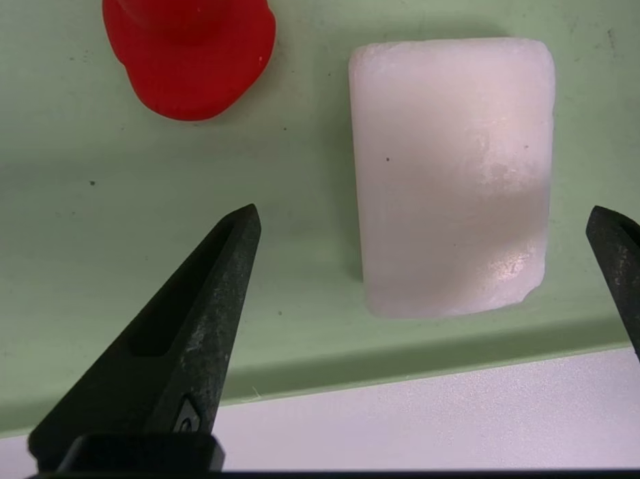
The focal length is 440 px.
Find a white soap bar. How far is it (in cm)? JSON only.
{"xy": [451, 172], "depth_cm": 12.9}
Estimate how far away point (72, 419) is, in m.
0.063
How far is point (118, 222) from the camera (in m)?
0.154
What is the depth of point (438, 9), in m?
0.142
